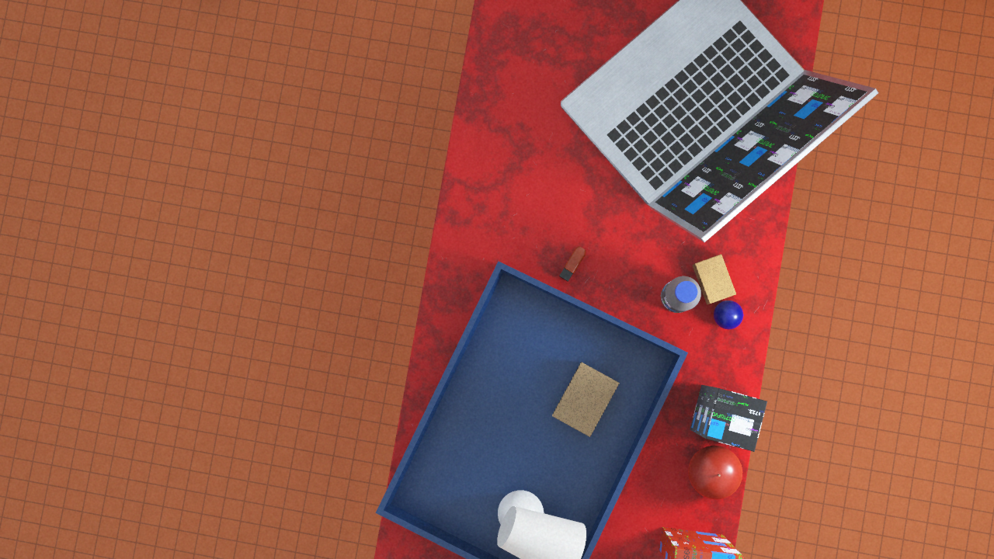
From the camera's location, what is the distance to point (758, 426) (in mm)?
1518

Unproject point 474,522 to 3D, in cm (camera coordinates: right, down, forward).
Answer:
(-3.3, 35.9, 171.2)

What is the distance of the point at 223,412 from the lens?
7.940 feet

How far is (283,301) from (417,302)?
28.2 centimetres

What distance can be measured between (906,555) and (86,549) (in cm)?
168.3

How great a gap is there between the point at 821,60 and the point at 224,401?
56.41 inches

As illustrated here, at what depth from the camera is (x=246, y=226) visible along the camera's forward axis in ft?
8.018

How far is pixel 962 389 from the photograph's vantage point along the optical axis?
2343 mm

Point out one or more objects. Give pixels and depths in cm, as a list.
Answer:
- bottle [680,294]: 159.2 cm

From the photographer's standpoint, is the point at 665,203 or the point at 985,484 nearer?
the point at 665,203

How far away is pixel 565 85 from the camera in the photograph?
1752mm

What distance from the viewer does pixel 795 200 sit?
2.386 meters

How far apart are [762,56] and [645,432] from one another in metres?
0.586

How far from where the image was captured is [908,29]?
2.397 meters

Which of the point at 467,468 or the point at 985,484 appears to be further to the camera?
the point at 985,484

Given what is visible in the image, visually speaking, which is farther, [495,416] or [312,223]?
[312,223]

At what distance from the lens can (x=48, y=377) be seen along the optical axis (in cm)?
244.5

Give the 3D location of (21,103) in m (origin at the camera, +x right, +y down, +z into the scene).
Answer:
(-1.023, -0.378, 2.488)
